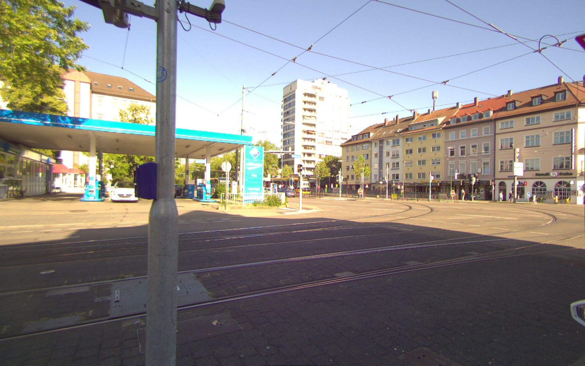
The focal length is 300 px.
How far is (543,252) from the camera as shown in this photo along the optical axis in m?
6.64

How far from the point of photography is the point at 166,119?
5.51 ft

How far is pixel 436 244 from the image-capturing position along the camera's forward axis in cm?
730

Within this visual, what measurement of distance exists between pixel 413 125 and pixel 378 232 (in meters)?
67.7

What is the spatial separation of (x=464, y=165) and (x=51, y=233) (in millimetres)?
65331

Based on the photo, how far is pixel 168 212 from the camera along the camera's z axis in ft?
49.1

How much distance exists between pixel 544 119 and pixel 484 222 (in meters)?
50.2

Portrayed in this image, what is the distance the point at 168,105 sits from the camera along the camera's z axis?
5.91ft

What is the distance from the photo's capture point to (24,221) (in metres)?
11.5

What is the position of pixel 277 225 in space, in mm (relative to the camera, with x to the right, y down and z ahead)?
(-602, 1321, 10195)

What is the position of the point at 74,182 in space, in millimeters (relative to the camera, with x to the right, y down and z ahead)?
(-33977, -453, 46254)

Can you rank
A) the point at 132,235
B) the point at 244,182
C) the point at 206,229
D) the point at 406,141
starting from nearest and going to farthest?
the point at 132,235, the point at 206,229, the point at 244,182, the point at 406,141

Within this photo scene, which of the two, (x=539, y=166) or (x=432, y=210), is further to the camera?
(x=539, y=166)

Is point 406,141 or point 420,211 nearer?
point 420,211

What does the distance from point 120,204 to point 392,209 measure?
16.2 metres

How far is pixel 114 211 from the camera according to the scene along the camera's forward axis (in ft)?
47.6

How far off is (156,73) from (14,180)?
27.0 m

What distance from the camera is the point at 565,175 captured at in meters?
45.9

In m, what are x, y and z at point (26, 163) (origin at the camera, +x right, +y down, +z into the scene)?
(-24.43, -1.93, 27.37)

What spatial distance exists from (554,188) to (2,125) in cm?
6594

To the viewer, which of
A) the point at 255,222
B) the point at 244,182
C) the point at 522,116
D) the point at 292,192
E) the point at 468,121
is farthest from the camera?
the point at 468,121

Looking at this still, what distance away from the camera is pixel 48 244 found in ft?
21.5

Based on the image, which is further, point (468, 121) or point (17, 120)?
point (468, 121)
